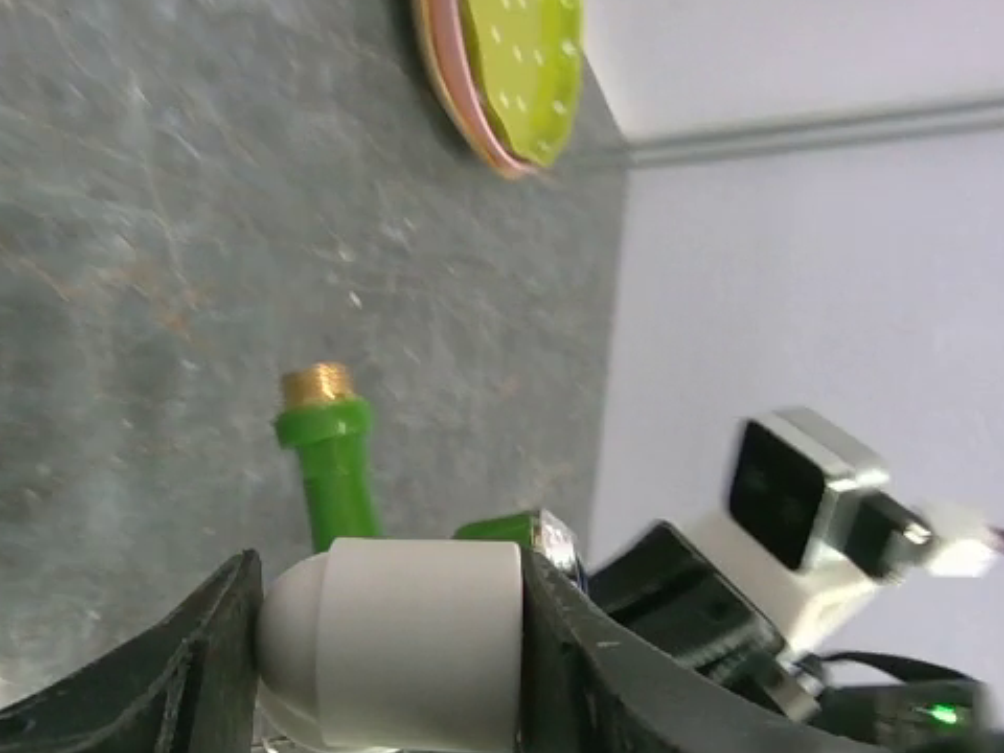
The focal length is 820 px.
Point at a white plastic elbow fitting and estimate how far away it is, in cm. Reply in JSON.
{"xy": [390, 636], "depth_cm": 12.6}
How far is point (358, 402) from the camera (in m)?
0.225
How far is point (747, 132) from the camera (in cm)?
87.3
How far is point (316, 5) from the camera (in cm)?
38.7
